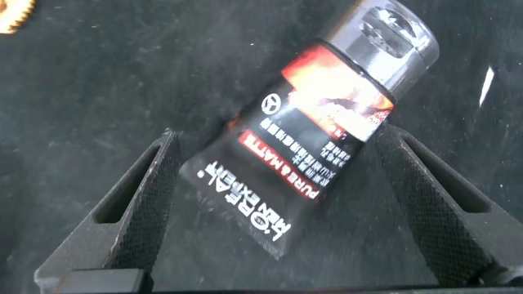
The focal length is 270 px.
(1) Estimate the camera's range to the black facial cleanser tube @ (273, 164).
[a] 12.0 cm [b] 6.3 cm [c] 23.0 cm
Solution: a
